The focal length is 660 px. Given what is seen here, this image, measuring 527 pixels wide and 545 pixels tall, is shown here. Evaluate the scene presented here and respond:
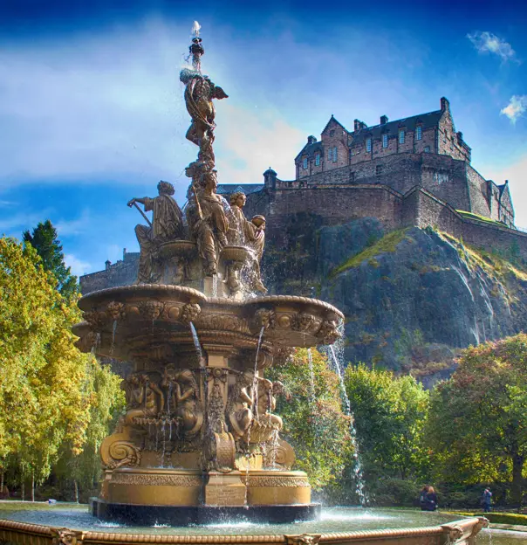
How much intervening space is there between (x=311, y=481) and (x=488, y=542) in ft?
53.3

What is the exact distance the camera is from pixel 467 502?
3278cm

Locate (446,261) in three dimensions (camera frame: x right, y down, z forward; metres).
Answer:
(18.18, -1.09, 65.31)

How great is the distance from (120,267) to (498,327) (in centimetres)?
4203

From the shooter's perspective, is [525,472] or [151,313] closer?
[151,313]

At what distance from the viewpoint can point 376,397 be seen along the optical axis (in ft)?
131

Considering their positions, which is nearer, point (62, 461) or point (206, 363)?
point (206, 363)

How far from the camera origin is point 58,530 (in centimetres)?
621

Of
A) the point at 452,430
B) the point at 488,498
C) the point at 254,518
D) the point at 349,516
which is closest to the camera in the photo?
the point at 254,518

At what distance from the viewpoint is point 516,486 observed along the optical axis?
1211 inches

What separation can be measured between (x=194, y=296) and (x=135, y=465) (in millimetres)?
2678

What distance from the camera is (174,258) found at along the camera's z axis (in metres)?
10.8

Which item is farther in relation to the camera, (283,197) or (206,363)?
(283,197)

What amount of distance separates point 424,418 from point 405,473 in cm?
352

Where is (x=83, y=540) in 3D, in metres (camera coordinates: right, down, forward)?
(-1.71, 2.54, 6.24)

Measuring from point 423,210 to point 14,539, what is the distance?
67.1m

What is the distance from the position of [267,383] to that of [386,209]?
63364 millimetres

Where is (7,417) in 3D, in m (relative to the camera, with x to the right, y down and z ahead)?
(-7.92, 4.49, 20.31)

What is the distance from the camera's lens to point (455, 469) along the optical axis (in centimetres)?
3306

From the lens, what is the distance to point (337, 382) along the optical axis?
30.6m

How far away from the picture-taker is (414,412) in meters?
40.7

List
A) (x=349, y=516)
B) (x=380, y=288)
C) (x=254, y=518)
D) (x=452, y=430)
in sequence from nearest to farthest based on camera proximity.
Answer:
(x=254, y=518) < (x=349, y=516) < (x=452, y=430) < (x=380, y=288)

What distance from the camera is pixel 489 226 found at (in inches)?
2992
